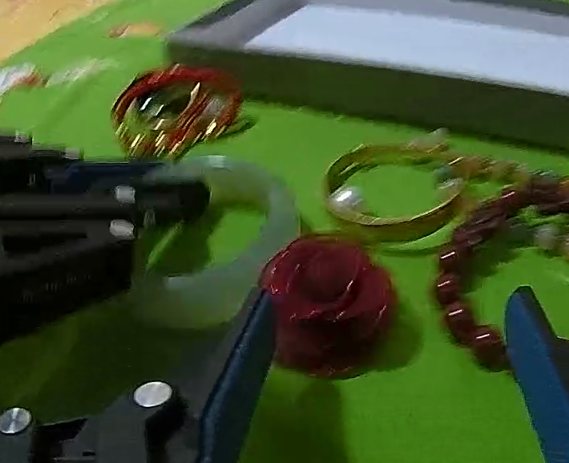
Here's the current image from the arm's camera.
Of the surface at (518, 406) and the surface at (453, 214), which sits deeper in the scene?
the surface at (453, 214)
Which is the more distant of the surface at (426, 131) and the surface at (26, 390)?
the surface at (426, 131)
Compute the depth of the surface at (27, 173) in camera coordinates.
17.6 cm
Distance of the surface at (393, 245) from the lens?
18.2 cm
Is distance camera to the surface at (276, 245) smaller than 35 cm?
yes
